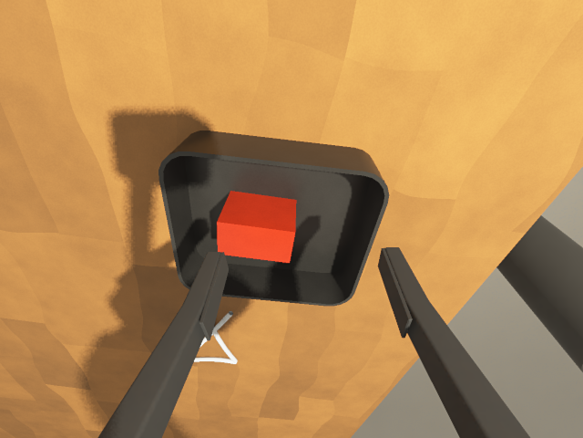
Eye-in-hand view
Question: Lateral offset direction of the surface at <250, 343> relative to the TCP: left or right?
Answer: left

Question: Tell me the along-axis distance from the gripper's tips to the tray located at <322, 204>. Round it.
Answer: 7 cm

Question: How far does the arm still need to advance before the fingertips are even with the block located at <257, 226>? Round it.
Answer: 4 cm

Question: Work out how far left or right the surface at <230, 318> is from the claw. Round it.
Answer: 7 cm to the left

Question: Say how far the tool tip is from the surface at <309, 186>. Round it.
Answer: 7 cm

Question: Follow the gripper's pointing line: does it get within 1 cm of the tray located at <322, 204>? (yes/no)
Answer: no

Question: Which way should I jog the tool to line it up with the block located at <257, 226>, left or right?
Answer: left

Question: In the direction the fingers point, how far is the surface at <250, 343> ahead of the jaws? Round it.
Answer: 7 cm

